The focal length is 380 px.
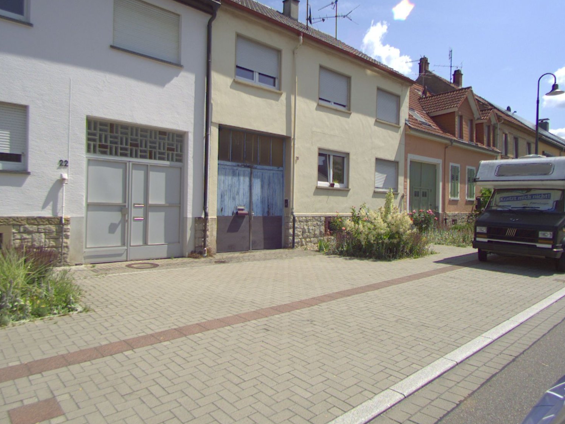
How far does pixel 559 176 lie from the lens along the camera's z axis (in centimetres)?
935

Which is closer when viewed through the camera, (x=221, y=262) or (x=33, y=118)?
(x=33, y=118)

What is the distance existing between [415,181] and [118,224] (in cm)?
1408

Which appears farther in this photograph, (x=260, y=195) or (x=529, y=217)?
(x=260, y=195)

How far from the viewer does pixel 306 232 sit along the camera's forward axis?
13.0 m

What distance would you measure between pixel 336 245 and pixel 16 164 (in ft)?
27.7

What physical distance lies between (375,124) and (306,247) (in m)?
6.44

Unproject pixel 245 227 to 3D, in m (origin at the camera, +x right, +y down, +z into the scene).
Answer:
(-1.13, 0.44, 11.53)

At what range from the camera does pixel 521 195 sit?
1024 centimetres

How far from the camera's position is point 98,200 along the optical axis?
8545mm

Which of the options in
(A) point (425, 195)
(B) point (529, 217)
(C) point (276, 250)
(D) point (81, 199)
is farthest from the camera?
(A) point (425, 195)

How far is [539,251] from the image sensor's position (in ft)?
30.2

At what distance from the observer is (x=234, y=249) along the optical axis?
11.3 m

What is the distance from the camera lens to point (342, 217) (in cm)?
1345

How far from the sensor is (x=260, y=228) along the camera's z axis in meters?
12.0

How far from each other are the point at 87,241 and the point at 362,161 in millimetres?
10452

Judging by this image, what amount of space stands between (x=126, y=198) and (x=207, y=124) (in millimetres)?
2900

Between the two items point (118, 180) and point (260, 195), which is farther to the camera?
point (260, 195)

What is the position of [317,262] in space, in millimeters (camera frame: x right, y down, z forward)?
(860, 1196, 9508)

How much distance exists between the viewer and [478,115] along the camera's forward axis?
22.5 metres

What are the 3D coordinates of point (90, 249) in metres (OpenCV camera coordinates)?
(-4.44, 0.83, 8.44)

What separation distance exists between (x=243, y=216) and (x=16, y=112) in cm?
631

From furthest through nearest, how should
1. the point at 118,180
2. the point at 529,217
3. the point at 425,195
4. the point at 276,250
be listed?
the point at 425,195 → the point at 276,250 → the point at 529,217 → the point at 118,180
